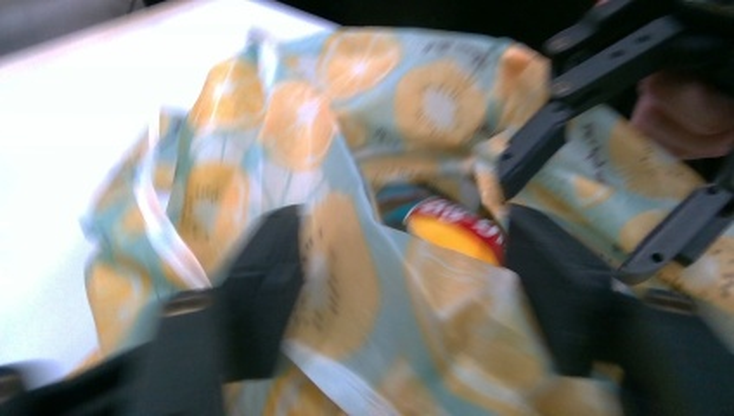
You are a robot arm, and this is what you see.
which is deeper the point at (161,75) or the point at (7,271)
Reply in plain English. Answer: I'd go with the point at (161,75).
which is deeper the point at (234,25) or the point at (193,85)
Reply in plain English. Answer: I'd go with the point at (234,25).
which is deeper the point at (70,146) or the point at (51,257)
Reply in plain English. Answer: I'd go with the point at (70,146).
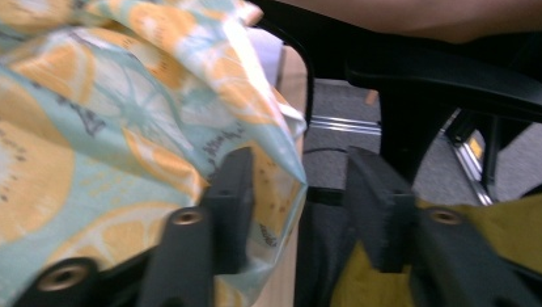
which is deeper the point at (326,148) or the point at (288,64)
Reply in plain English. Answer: I'd go with the point at (326,148).
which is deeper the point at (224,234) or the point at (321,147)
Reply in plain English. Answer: I'd go with the point at (321,147).
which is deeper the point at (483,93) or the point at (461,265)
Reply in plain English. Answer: I'd go with the point at (483,93).
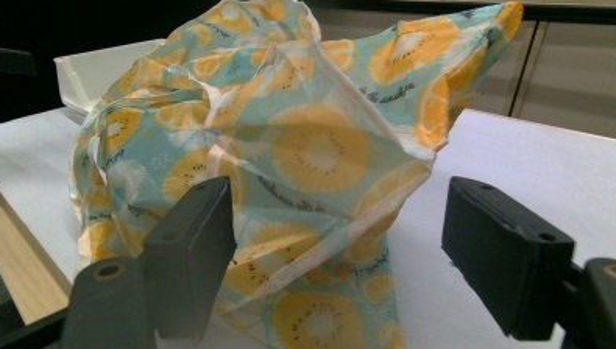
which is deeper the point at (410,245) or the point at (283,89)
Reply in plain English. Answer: I'd go with the point at (410,245).
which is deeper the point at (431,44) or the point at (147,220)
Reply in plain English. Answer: I'd go with the point at (147,220).
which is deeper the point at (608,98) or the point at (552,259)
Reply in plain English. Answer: I'd go with the point at (608,98).
